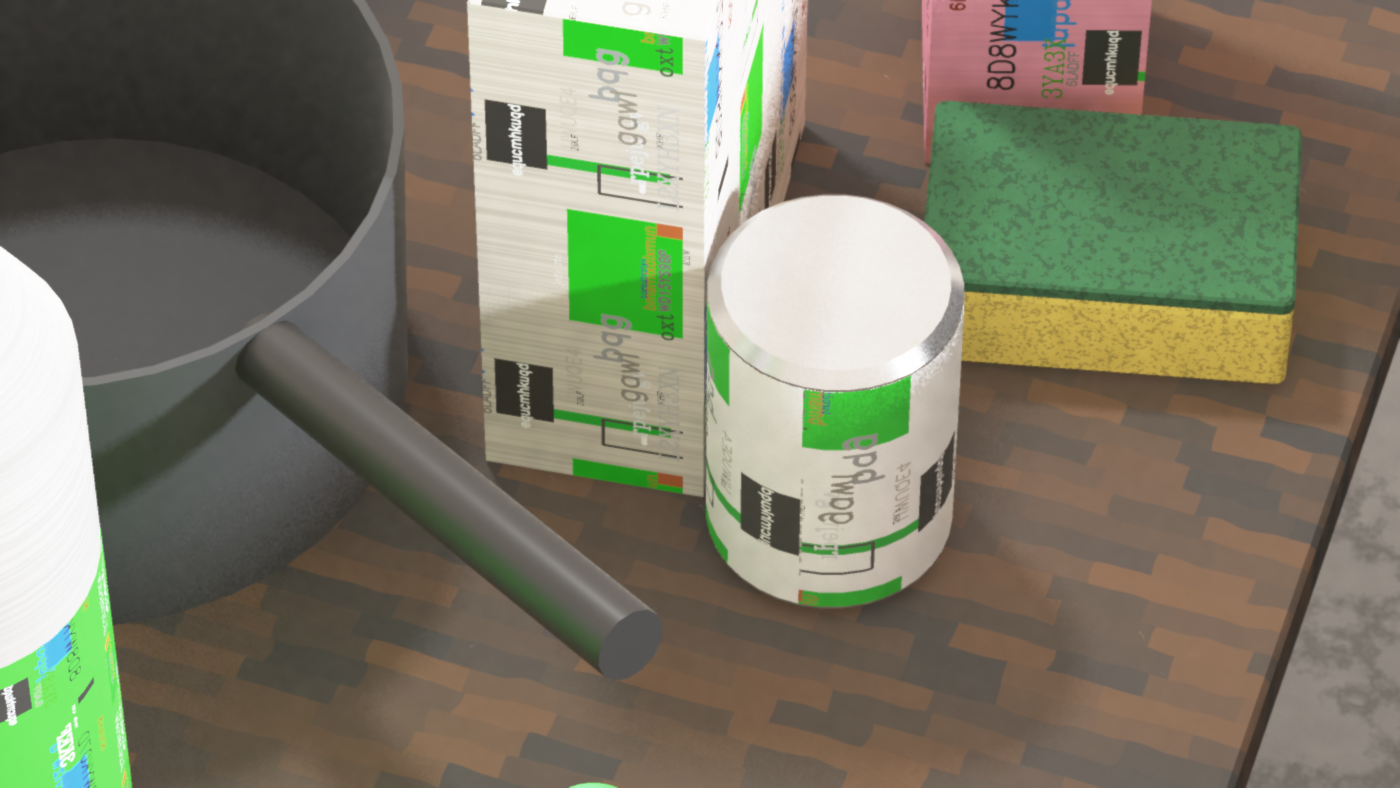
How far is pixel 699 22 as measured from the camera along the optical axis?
5.377 feet

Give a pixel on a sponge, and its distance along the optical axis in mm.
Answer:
(1119, 238), 1807 mm

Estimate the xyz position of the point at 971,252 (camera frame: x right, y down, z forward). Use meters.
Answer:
(0.082, -0.043, 1.803)

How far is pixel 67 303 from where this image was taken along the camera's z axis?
1.836m

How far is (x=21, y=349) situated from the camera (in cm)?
150.2

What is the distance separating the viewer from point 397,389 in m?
1.796

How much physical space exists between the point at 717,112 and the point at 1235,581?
0.225 metres

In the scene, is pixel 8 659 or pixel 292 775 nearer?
pixel 8 659

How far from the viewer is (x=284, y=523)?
1.760 meters

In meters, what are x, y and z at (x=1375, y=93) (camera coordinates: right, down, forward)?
(0.216, -0.096, 1.898)

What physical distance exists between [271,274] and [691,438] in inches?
6.20

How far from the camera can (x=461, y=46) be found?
75.22 inches

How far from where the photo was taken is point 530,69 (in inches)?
65.36

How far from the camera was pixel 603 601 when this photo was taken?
1.587 meters

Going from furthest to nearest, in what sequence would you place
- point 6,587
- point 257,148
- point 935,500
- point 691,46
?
point 257,148
point 935,500
point 691,46
point 6,587

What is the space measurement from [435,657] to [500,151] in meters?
0.162

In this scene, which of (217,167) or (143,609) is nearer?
(143,609)

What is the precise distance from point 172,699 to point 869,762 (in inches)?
8.10
